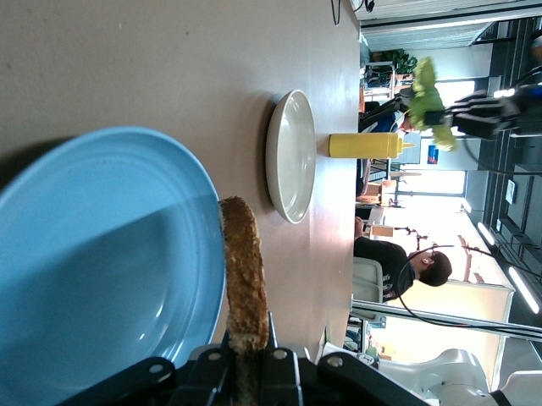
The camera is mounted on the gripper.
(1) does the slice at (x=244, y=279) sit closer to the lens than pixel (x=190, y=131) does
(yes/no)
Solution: Yes
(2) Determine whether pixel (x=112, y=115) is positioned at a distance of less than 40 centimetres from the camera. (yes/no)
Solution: Yes
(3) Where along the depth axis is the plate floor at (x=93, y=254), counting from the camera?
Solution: It's about 19 centimetres away.
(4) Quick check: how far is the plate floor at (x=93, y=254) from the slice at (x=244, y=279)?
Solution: It's about 11 centimetres.
